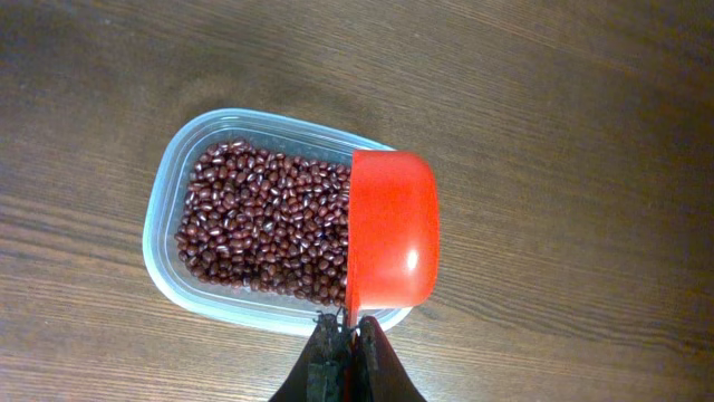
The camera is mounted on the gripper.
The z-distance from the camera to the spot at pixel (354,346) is 3.0 in.
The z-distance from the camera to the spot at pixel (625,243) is 14.0 in.
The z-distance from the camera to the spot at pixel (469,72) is 13.1 in.
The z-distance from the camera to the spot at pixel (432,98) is 12.6 in.
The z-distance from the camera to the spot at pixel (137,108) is 10.2 in.
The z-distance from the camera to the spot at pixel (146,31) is 10.5 in.
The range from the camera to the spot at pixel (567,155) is 13.8 in.
